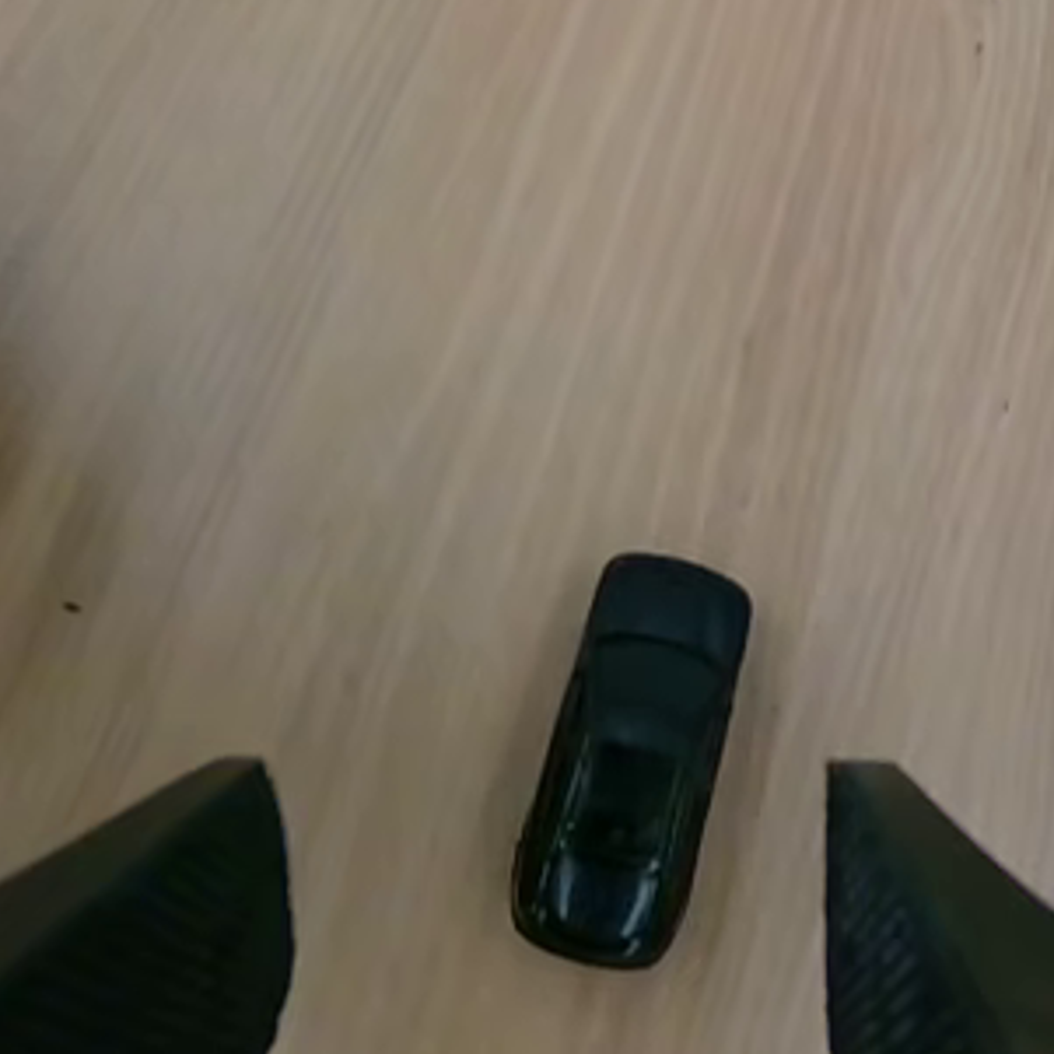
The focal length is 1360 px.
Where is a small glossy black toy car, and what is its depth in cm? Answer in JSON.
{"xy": [611, 838], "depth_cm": 20.8}
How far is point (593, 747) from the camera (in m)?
0.21
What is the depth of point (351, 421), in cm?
25.2
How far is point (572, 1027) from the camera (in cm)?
21.8
